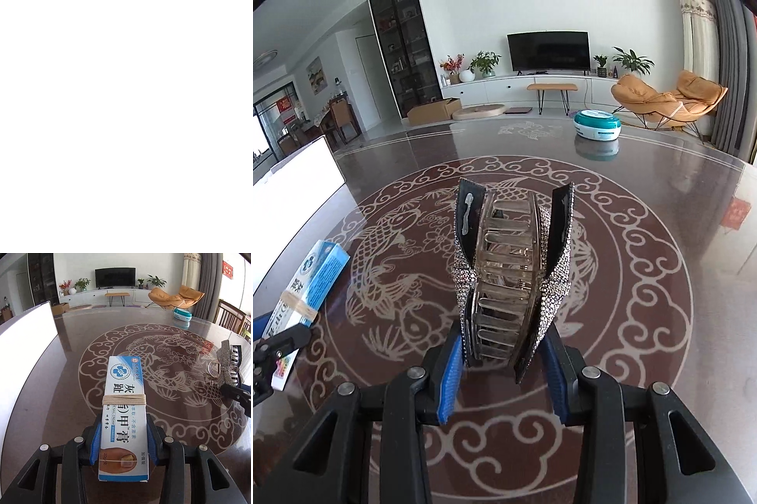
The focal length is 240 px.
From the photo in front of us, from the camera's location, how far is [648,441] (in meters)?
0.044

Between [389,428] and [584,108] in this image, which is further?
[584,108]

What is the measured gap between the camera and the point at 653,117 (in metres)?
1.193

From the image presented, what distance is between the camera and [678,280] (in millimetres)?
140

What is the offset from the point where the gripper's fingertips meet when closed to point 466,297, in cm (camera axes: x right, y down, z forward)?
(-1.5, -2.5, -2.9)

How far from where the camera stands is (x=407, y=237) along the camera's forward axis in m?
0.210

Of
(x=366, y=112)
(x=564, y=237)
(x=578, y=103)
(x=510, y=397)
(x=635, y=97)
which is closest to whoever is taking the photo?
(x=564, y=237)

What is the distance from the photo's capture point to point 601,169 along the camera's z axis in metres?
0.252

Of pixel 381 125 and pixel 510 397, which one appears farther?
pixel 381 125

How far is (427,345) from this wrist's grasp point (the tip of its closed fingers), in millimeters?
50

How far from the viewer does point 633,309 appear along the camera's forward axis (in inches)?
5.23

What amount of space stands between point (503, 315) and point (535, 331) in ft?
0.051

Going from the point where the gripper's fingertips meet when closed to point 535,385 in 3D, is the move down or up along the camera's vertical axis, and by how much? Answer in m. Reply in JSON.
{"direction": "down", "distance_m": 0.026}

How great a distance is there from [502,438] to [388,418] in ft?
0.236

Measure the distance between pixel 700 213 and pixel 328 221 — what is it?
18.00 inches

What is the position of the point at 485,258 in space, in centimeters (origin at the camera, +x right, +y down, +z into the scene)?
(-0.8, 0.3, 9.5)

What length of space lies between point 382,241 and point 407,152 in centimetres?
25.1

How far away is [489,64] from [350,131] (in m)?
2.903

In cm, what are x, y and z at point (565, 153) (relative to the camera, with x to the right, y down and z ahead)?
(8.0, -13.0, 28.8)

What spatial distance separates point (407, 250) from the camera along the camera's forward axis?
197mm

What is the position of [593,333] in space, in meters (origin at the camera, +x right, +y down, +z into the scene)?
(0.052, 0.047, 0.127)

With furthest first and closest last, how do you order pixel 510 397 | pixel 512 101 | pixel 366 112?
pixel 366 112, pixel 512 101, pixel 510 397

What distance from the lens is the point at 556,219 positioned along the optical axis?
9.4 cm

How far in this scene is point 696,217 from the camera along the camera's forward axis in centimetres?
18.2

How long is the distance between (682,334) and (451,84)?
131.82 inches

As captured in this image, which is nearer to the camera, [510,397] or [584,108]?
[510,397]

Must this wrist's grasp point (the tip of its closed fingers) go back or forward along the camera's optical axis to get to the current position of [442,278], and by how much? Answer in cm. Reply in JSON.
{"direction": "forward", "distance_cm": 4.3}
